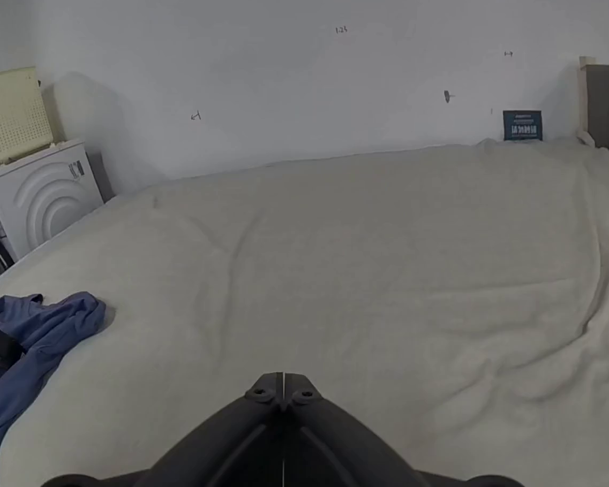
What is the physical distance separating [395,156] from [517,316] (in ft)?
2.40

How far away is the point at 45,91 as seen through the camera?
47.17 inches

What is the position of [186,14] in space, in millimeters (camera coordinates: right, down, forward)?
(-463, -939, 944)

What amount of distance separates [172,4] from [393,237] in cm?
128.5

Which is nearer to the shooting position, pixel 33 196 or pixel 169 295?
pixel 169 295

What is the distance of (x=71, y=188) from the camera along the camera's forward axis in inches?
43.18

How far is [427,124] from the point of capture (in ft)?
3.31

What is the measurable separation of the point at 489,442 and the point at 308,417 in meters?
0.19

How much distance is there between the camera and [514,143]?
86.2cm

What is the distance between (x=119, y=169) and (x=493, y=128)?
171.7 centimetres

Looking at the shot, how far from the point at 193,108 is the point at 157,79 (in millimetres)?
233

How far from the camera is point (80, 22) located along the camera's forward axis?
983 millimetres

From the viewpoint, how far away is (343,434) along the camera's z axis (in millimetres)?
72

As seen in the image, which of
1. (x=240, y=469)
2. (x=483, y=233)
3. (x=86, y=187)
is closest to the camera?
(x=240, y=469)

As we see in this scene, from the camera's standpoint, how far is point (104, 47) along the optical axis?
104.8 centimetres

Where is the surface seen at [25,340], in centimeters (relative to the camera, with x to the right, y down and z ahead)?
(-43.0, 15.4, 32.2)

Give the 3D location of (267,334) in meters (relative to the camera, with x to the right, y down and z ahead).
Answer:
(-0.039, 0.098, 0.317)

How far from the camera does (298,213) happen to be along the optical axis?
59.5 centimetres

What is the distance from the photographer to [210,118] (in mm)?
1152

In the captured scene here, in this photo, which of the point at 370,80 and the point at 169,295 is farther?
the point at 370,80

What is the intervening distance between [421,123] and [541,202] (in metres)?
0.67

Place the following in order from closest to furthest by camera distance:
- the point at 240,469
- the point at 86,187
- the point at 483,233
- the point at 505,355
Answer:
the point at 240,469 < the point at 505,355 < the point at 483,233 < the point at 86,187

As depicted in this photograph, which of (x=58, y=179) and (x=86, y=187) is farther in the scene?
(x=86, y=187)
